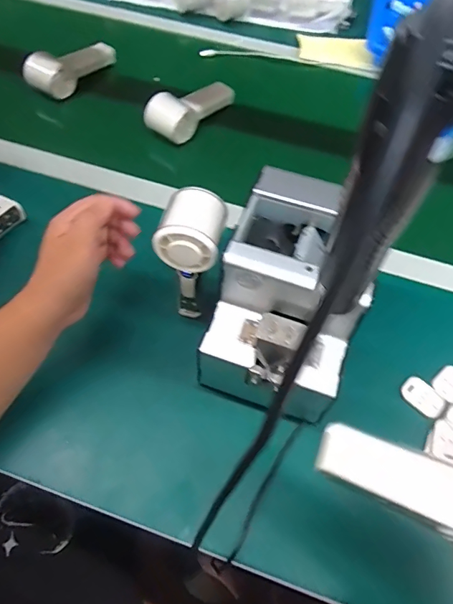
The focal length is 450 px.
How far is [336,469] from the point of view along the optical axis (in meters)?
0.305

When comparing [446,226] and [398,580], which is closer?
[398,580]

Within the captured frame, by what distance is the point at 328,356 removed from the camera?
400mm

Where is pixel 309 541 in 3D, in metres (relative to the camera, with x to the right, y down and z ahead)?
(0.072, 0.208, 0.404)

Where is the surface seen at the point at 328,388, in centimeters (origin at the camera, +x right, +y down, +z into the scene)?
(8.5, 7.1, 37.9)

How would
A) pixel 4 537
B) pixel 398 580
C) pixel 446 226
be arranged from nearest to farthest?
pixel 398 580 < pixel 4 537 < pixel 446 226

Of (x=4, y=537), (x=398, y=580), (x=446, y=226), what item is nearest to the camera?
(x=398, y=580)

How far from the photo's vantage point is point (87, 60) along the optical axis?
71.5 cm

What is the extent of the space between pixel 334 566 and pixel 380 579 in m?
0.039

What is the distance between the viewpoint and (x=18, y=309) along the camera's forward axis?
381mm

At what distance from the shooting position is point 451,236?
103.3 cm

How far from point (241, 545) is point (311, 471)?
9.0 cm

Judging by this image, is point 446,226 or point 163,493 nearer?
point 163,493

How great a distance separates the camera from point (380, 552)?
40.0 centimetres

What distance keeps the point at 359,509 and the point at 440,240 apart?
80.5 centimetres

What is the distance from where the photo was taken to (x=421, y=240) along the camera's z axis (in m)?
1.059

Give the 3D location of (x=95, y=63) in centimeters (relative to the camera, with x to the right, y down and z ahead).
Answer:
(-21.9, -39.9, 73.1)

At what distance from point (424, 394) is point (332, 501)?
0.481ft

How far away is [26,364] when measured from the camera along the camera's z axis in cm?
38.2

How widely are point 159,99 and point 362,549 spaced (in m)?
0.619

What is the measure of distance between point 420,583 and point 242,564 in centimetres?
14.8

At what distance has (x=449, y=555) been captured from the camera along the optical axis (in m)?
0.389

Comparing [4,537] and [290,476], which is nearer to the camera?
[290,476]
